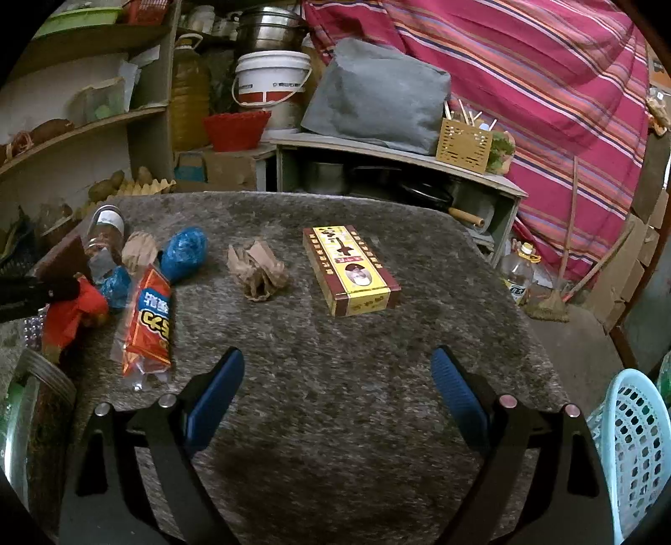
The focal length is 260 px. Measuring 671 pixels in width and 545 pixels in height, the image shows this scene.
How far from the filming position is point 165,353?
0.489 ft

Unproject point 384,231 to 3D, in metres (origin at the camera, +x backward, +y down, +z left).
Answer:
(-0.338, -0.059, -0.064)

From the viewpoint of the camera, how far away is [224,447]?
0.113 metres

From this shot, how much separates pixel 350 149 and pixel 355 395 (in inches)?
25.31

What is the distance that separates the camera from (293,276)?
0.249m

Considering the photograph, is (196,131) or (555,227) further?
(555,227)

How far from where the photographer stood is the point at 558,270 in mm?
988

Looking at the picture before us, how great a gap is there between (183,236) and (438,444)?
0.259 meters

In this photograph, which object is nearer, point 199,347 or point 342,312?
point 199,347

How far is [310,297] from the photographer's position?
22.7cm

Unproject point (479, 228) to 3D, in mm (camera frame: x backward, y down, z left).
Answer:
(-713, -148, -449)

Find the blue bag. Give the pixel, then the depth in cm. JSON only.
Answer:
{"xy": [185, 250], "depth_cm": 20.6}

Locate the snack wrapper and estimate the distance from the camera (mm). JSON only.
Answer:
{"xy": [148, 323], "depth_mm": 151}

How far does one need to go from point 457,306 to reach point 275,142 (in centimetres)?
68.6

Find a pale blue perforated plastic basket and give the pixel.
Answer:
[633,444]

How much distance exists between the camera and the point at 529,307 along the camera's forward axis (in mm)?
987

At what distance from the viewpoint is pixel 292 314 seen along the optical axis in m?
0.208

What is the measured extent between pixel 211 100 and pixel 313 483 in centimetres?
114.1

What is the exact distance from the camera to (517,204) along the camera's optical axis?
58.9cm

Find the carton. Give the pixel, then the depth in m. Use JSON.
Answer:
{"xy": [350, 268], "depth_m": 0.230}

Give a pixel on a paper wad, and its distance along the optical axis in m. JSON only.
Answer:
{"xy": [258, 270], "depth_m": 0.199}

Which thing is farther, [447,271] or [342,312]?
[447,271]
